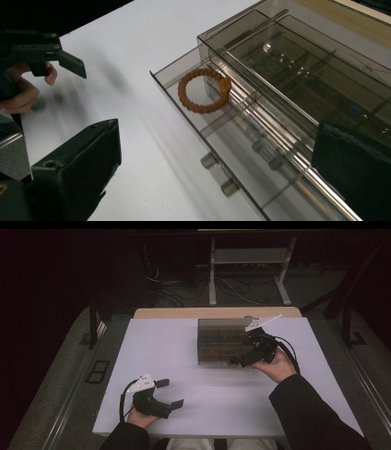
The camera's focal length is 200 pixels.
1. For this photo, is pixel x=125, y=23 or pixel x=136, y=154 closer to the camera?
Pixel x=136, y=154
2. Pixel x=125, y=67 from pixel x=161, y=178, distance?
21.0 cm
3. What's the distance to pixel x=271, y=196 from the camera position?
21.1 cm
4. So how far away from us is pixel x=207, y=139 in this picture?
25.6 cm
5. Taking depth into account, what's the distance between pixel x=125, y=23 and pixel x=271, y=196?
41.2 cm
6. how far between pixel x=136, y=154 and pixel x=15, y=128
12.6 cm
